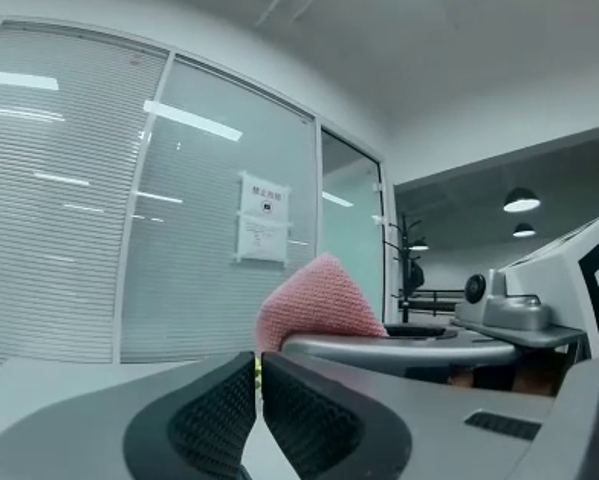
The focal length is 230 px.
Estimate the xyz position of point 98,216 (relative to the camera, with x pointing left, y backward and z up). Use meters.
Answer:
(0.773, -0.685, 0.097)

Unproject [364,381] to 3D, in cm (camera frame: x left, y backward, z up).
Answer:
(-2.5, -7.7, -5.0)

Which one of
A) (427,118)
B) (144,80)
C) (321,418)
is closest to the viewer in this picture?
(321,418)

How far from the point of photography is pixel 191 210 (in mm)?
956

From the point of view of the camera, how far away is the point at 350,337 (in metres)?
0.108

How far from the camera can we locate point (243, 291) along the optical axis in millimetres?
1097

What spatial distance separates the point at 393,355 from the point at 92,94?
129.0 centimetres

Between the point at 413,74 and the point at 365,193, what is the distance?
1489 mm

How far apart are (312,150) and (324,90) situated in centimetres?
66.8

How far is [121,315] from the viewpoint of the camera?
2.345ft

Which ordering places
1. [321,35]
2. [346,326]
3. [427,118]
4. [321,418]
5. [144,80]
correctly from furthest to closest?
1. [427,118]
2. [321,35]
3. [144,80]
4. [346,326]
5. [321,418]

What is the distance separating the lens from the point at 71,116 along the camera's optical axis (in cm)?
59.9

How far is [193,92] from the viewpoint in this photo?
998mm

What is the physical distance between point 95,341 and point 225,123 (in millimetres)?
1208

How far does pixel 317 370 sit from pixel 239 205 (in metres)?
1.101

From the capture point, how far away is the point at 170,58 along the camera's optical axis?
901 mm

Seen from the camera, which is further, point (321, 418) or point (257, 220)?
point (257, 220)

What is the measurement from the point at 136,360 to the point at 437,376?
3.487 feet

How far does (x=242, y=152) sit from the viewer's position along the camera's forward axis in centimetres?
116.2

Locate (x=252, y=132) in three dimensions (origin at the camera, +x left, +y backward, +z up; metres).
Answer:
(0.247, -1.220, 0.615)

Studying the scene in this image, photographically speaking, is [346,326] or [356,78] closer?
[346,326]

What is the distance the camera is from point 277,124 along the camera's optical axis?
134.7 centimetres

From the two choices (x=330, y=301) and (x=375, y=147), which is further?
(x=375, y=147)
